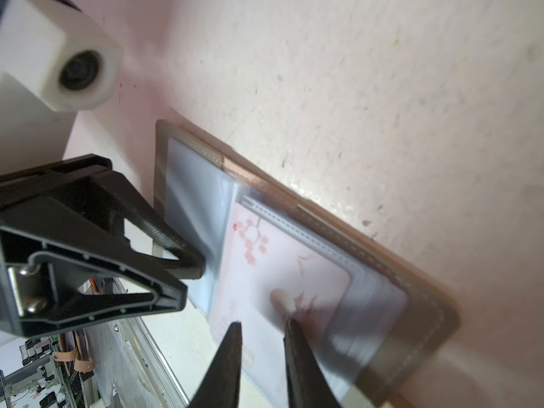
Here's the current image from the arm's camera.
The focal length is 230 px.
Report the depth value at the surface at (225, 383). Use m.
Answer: 0.063 metres
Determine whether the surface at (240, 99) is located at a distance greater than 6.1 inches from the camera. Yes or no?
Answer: no
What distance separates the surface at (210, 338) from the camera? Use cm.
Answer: 16.2 centimetres
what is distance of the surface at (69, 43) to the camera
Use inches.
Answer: 3.3 inches
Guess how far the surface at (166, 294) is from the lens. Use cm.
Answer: 11.1 centimetres
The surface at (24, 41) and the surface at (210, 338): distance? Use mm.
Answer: 172 millimetres
